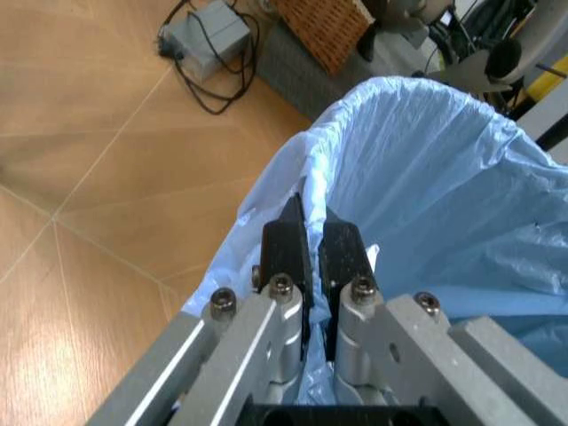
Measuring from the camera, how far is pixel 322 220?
11.5cm

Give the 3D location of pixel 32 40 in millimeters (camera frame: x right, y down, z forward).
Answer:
(-545, -282, 627)

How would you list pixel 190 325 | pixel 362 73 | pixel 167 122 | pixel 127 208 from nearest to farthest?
pixel 190 325
pixel 127 208
pixel 167 122
pixel 362 73

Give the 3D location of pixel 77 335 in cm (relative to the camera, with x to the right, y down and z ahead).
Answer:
(-32.5, 14.9, 45.5)

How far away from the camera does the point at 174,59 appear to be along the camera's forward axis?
782mm

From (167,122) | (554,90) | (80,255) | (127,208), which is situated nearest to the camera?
(80,255)

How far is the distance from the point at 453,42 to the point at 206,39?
4.948 ft

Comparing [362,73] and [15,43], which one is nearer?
[15,43]

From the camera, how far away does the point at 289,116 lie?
2.997ft

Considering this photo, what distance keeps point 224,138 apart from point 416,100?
0.63 metres

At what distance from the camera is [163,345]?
3.07 inches

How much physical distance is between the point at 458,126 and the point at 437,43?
5.525 feet

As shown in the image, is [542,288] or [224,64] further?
[224,64]

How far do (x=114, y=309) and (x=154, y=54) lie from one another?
52.3cm

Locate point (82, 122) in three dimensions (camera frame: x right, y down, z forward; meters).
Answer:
(-0.420, -0.141, 0.602)

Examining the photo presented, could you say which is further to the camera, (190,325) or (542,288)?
(542,288)

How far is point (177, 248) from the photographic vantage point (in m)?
0.58

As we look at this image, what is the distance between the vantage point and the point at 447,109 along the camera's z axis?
0.19 metres

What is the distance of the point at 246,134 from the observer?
0.80 metres

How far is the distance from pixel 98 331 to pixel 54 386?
2.95 inches

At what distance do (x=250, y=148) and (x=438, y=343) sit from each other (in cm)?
74.6

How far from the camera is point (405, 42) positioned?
4.413 feet

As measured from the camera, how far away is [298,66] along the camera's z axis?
886 millimetres
